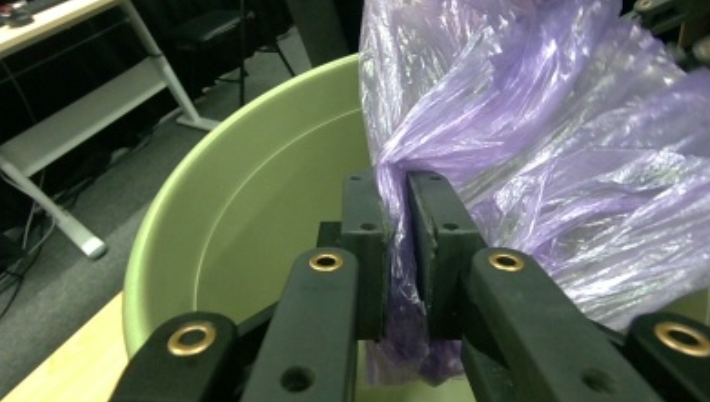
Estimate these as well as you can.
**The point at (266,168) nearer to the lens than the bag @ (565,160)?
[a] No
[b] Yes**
[a]

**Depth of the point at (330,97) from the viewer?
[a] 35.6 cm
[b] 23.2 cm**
[b]

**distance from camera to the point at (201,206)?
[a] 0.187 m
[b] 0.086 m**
[a]

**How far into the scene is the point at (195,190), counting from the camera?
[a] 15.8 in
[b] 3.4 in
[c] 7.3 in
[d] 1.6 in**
[c]

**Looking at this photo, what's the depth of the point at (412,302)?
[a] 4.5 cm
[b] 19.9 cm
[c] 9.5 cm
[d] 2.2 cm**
[c]

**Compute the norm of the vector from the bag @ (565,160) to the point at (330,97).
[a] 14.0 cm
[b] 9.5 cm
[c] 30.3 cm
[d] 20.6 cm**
[a]

